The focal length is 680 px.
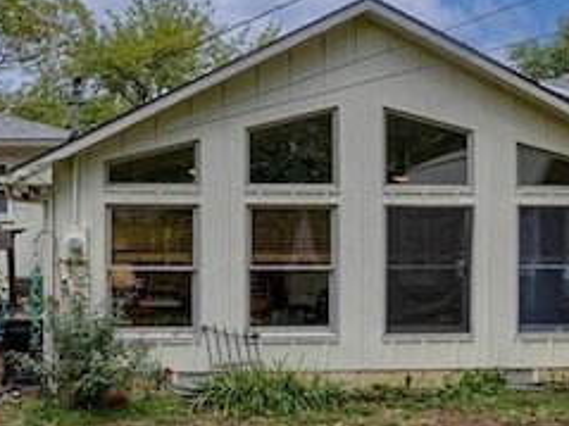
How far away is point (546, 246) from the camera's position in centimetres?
977

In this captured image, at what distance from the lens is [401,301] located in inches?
360

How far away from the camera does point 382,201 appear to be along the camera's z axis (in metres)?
9.05

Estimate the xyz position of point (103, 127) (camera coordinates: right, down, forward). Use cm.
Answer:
(-212, -101, 781)

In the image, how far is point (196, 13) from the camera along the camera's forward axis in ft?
95.5

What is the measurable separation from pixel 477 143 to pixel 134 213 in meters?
4.39

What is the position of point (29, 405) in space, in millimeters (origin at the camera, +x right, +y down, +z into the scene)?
(-2901, 2219, 7327)

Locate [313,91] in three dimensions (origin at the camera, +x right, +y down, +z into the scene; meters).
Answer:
(0.27, -1.49, 8.89)

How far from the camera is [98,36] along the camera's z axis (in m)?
27.7

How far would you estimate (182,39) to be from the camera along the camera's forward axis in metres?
28.2

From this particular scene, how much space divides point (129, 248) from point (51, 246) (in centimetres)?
129

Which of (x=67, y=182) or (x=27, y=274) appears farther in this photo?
(x=27, y=274)

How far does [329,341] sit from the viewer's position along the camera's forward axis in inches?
346

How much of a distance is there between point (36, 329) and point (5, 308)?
6.16 ft

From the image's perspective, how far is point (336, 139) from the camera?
8.95 metres

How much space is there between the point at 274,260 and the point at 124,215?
6.40ft

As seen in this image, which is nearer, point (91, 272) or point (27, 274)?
point (91, 272)

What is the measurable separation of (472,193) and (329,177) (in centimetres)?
181

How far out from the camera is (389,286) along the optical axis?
9.07 meters

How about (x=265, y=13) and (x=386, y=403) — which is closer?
(x=386, y=403)

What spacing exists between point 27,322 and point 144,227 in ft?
11.1
